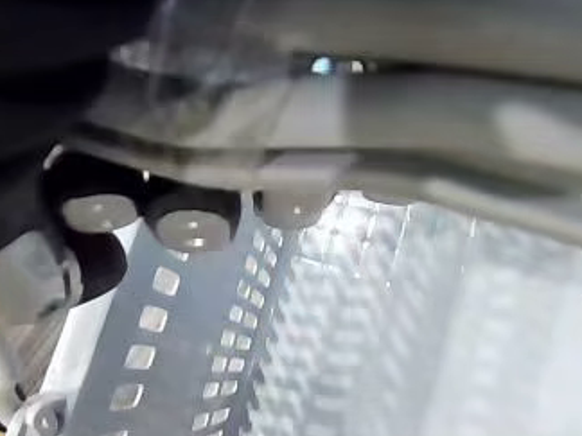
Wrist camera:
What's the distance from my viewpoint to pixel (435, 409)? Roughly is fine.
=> 0.31 m
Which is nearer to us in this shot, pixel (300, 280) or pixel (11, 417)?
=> Pixel (11, 417)
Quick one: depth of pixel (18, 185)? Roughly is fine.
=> 0.07 m
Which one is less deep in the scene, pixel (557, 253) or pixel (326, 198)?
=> Pixel (326, 198)
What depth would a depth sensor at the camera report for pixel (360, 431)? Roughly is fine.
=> 0.31 m
